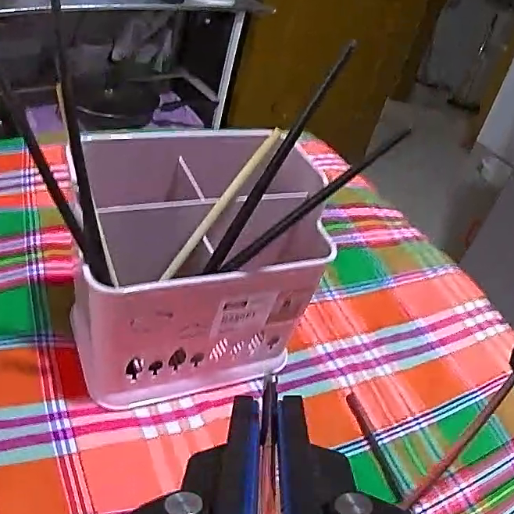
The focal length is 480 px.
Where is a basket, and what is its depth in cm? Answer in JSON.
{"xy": [152, 340], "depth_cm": 26.5}
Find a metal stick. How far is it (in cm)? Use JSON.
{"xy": [283, 156], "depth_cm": 23.5}
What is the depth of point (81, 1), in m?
1.02
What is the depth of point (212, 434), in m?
0.29
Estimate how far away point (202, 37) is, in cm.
150.4
